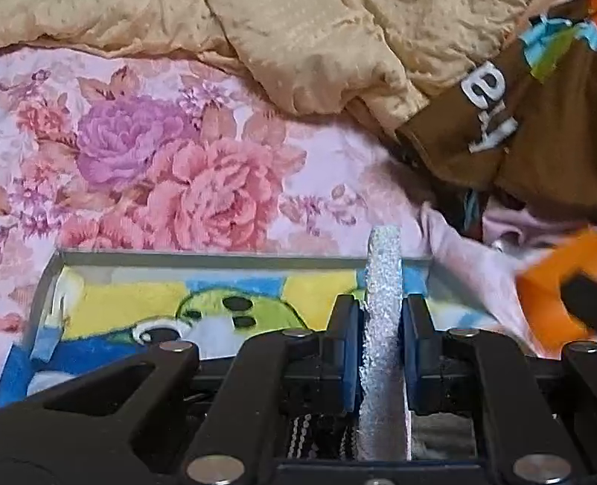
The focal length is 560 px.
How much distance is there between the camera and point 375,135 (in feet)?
2.276

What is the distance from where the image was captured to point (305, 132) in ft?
2.137

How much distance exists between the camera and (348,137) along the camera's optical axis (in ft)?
2.202

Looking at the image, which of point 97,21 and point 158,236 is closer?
point 158,236

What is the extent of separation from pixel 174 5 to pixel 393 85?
0.955ft

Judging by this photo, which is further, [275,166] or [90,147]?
[275,166]

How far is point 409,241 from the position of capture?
0.605 m

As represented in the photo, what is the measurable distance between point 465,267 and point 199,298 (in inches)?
9.74

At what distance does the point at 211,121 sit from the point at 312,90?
0.121m

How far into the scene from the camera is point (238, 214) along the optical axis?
56.7 centimetres

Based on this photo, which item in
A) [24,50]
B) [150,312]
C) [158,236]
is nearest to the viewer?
[150,312]

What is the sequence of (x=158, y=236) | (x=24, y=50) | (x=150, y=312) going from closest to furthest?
1. (x=150, y=312)
2. (x=158, y=236)
3. (x=24, y=50)

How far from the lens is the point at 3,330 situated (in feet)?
1.203

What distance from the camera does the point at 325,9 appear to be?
2.428 feet

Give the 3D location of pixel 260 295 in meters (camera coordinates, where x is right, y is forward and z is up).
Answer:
(-0.034, 0.490, -0.047)

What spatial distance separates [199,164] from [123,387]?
1.670ft

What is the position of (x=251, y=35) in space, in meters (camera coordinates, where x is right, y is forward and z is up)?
(-0.060, 0.634, 0.244)

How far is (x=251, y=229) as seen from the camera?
1.847 feet

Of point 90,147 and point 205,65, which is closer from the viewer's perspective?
point 90,147

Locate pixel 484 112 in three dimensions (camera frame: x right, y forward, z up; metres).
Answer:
(0.215, 0.611, 0.150)

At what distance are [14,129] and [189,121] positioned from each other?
0.647 ft

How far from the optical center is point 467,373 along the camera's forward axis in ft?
0.328

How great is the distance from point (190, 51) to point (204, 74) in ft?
0.119
